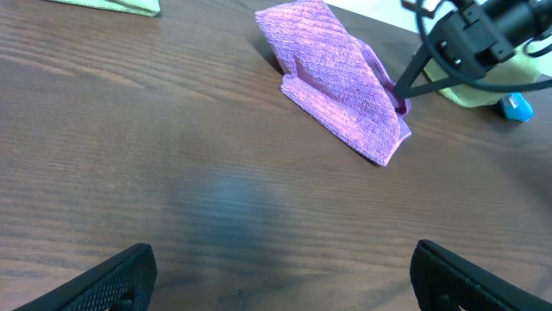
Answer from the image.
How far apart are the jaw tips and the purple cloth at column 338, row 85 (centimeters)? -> 26
